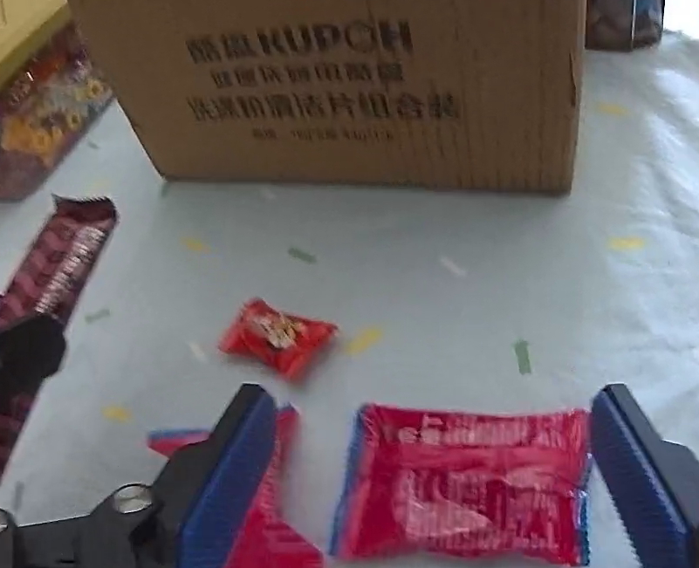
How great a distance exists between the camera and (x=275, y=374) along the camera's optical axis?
0.693ft

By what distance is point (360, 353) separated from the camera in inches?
8.20

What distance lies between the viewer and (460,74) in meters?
0.189

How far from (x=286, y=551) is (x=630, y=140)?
24.2 centimetres

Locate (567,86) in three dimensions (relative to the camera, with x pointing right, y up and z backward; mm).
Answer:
(80, 73, -178)

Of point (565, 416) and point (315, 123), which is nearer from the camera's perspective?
point (565, 416)

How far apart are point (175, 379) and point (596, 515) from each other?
6.75 inches

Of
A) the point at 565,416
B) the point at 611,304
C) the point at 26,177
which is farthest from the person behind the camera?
the point at 26,177

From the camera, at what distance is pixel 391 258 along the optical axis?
0.763 ft

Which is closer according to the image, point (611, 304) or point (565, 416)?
point (565, 416)

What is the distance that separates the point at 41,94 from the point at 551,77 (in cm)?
35.0

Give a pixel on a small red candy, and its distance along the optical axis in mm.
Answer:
[275, 338], 206 mm

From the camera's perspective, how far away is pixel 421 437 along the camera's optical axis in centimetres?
17.3

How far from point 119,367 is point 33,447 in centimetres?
6.2

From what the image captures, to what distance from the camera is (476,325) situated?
0.665 ft

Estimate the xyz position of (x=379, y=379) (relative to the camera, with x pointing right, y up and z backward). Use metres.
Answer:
(0.011, -0.036, -0.199)

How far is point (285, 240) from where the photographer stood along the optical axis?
0.254 meters

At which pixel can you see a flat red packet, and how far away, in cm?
(465, 486), 15.8 cm

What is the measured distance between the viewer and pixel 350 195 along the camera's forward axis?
26.2 centimetres
